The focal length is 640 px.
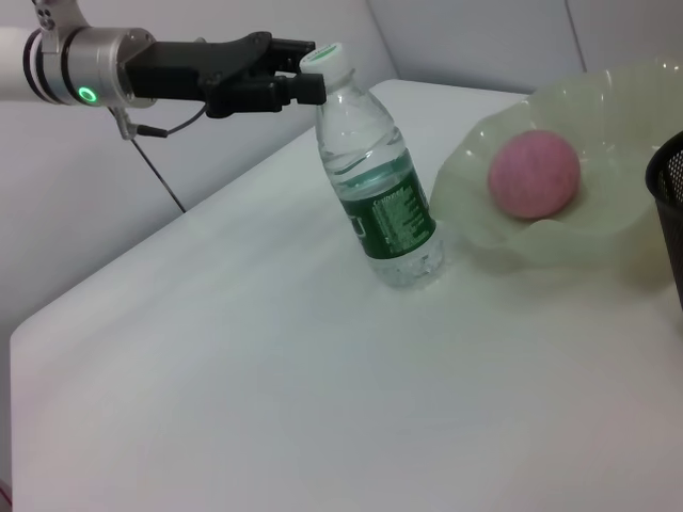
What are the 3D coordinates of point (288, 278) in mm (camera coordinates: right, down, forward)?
(-55, 20, 594)

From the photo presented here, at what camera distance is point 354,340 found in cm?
47.8

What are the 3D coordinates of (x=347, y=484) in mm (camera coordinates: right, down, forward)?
(-1, 131, 375)

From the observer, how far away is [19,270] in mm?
796

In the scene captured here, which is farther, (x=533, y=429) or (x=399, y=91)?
(x=399, y=91)

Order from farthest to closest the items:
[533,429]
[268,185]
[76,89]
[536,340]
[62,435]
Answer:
[268,185] > [62,435] > [76,89] > [536,340] > [533,429]

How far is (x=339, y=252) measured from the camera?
0.591 meters

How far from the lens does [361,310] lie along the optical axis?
1.650 ft

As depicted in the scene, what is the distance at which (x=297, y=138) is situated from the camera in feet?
2.938

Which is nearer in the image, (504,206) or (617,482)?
(617,482)

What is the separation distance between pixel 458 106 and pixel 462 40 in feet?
0.239

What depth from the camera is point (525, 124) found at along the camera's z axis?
0.531 meters

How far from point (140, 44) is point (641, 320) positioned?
375 millimetres

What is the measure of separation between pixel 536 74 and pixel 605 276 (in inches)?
11.95

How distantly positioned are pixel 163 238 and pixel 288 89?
456mm

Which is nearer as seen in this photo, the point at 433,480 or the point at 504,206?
the point at 433,480

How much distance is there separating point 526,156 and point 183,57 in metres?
0.249

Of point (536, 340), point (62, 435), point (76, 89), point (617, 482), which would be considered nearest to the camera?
point (617, 482)

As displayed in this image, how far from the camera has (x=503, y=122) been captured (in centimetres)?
53.1

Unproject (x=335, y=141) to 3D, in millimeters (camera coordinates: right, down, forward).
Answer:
(-9, -78, 435)

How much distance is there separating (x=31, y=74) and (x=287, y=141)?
1.531 ft

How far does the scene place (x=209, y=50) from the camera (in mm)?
442

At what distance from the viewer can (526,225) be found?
486 mm
